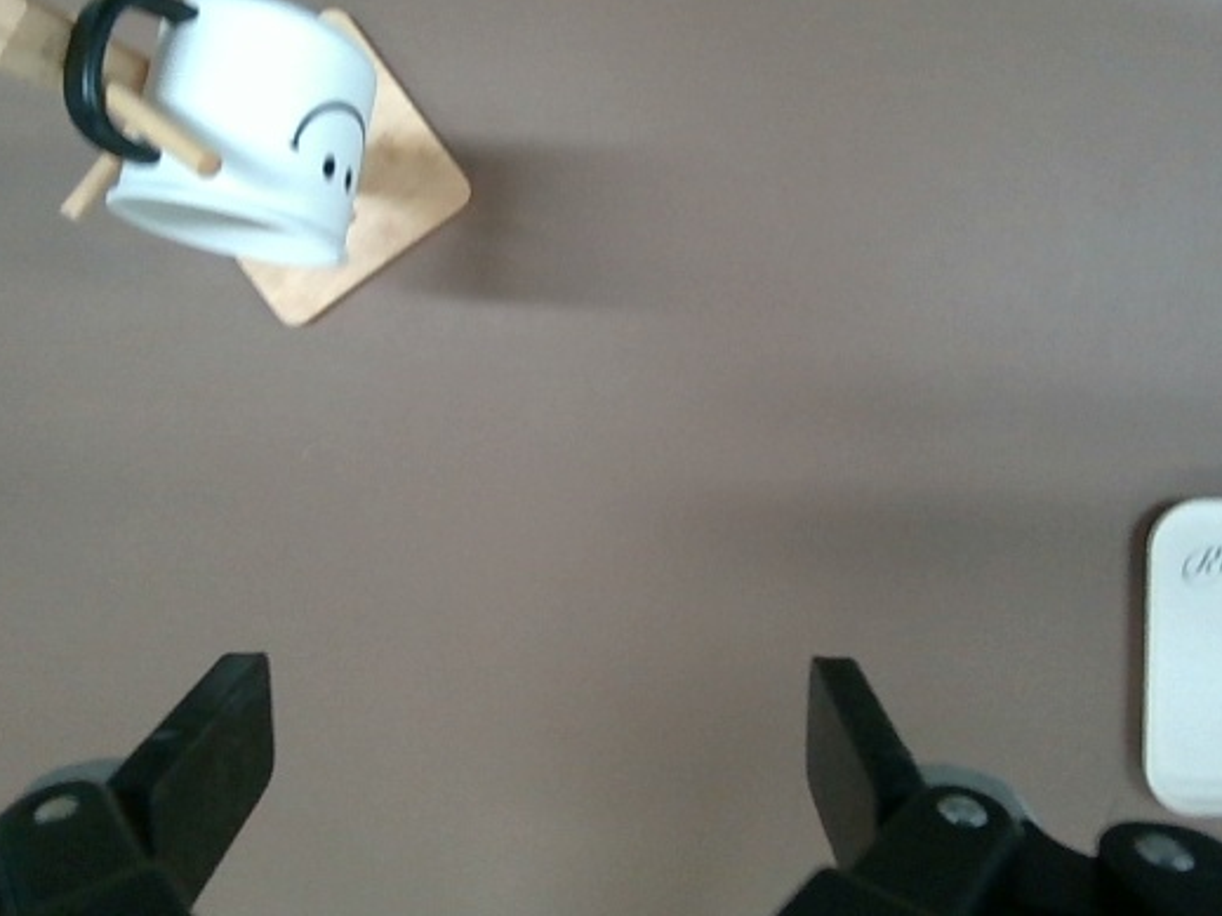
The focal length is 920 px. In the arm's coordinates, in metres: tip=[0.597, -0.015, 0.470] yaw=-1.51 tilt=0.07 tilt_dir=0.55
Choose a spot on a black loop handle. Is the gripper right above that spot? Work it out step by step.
Black loop handle: at (97, 22)
Spot straight below the gripper: (608, 432)
Offset right in the image ~ -0.163 m
Offset up in the image ~ 0.179 m
Image right, in the arm's axes = (cos(yaw), sin(yaw)) = (cos(-1.51), sin(-1.51)) = (0.061, -0.998)
Image up, in the arm's axes = (-sin(yaw), cos(yaw)) = (0.998, 0.061)
Move = offset right * image right + offset up * image up = -0.163 * (0.061, -0.998) + 0.179 * (0.998, 0.061) = (0.169, 0.174) m
Goal = tip + move = (0.597, -0.015) + (0.169, 0.174) = (0.766, 0.159) m
Distance to move = sqrt(0.169**2 + 0.174**2) = 0.243 m
Lined up (within 0.02 m)? 0.243 >= 0.02, so no
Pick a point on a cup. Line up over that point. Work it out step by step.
Cup: at (253, 74)
Spot straight below the gripper: (608, 432)
Offset right in the image ~ -0.120 m
Offset up in the image ~ 0.167 m
Image right, in the arm's axes = (cos(yaw), sin(yaw)) = (cos(-1.51), sin(-1.51)) = (0.061, -0.998)
Image up, in the arm's axes = (-sin(yaw), cos(yaw)) = (0.998, 0.061)
Move = offset right * image right + offset up * image up = -0.120 * (0.061, -0.998) + 0.167 * (0.998, 0.061) = (0.159, 0.130) m
Goal = tip + move = (0.597, -0.015) + (0.159, 0.130) = (0.756, 0.115) m
Distance to move = sqrt(0.159**2 + 0.130**2) = 0.205 m
Already lined up (within 0.02 m)? 0.205 >= 0.02, so no
